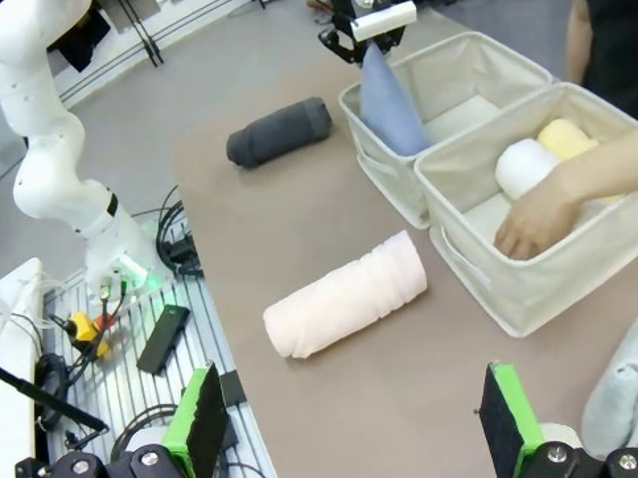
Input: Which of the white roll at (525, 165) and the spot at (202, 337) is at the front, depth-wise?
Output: white roll at (525, 165)
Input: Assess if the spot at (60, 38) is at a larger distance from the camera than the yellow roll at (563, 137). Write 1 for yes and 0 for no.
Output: 1
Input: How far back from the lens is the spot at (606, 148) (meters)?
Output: 0.45
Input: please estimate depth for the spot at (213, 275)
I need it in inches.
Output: 31
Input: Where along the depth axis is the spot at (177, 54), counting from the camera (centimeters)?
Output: 375
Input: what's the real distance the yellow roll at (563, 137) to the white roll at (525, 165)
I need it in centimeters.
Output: 8
